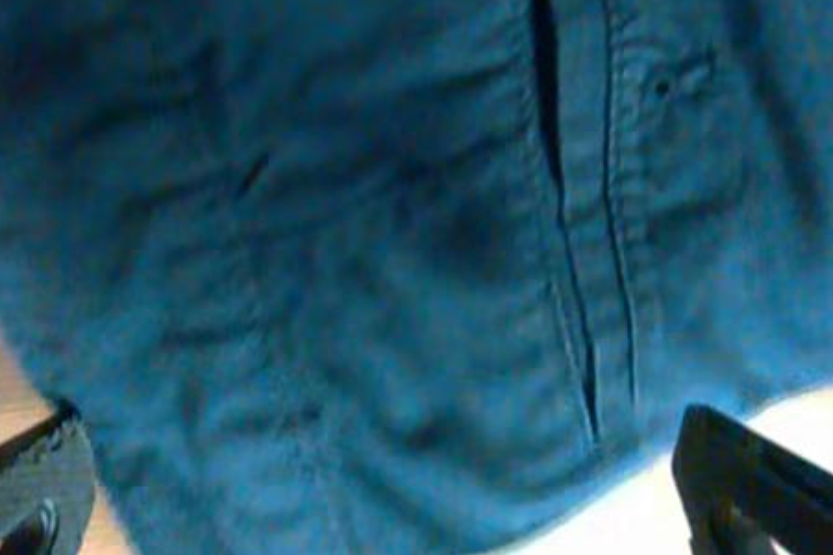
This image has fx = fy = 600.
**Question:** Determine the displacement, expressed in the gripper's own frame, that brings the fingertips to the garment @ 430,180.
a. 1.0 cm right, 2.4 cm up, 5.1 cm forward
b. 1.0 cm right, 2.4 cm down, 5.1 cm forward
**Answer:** a. 1.0 cm right, 2.4 cm up, 5.1 cm forward

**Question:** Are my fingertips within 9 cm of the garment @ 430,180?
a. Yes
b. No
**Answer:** a. Yes

